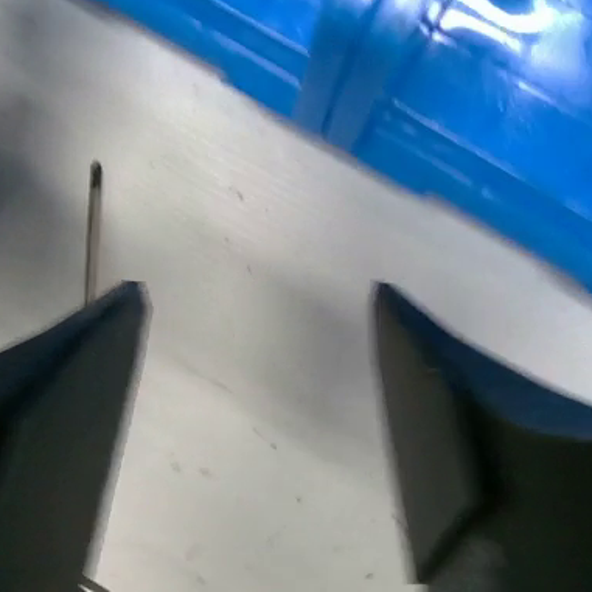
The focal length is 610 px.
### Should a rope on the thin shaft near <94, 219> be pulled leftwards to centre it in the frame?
no

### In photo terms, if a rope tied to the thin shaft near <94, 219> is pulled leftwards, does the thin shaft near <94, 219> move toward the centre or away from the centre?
away from the centre

